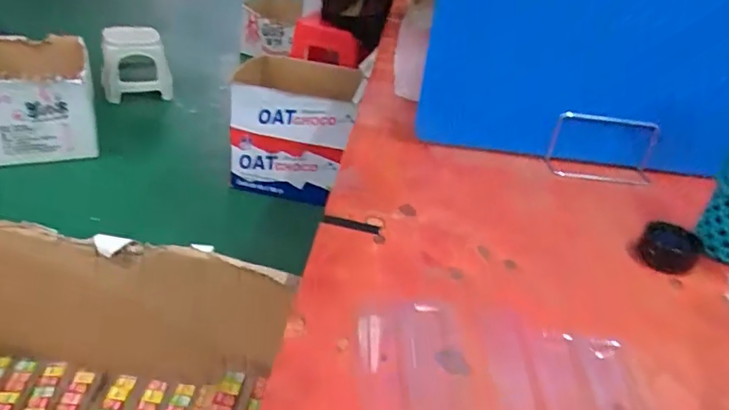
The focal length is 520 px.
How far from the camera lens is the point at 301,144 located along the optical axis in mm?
1862

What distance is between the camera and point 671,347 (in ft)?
1.577

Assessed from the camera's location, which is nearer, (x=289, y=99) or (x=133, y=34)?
(x=289, y=99)

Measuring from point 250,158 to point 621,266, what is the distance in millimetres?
1566

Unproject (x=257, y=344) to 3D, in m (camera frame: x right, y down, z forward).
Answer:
(-0.139, 0.181, 0.669)

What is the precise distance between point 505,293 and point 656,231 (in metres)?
0.240

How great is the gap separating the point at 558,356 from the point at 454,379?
9.8 cm

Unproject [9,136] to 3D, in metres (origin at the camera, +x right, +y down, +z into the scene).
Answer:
(-1.253, -0.242, 1.823)

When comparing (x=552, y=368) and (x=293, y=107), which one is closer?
(x=552, y=368)

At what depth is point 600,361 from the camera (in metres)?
0.447

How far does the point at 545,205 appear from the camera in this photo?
2.217 ft

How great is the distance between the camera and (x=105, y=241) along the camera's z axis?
0.649 metres

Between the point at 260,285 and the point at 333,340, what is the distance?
0.661ft

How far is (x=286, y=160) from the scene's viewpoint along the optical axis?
6.304ft

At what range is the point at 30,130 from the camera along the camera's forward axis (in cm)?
181.7

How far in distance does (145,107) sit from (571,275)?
95.77 inches

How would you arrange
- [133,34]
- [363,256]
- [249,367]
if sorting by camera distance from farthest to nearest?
[133,34] > [249,367] > [363,256]

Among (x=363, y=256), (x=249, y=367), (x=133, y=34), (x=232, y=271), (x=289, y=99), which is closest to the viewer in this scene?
(x=363, y=256)

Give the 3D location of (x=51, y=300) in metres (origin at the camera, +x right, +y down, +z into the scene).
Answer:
(-0.414, 0.127, 0.684)

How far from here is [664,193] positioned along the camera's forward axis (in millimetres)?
740

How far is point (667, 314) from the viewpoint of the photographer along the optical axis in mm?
523

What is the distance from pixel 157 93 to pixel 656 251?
245.2cm

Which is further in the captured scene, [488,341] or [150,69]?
[150,69]
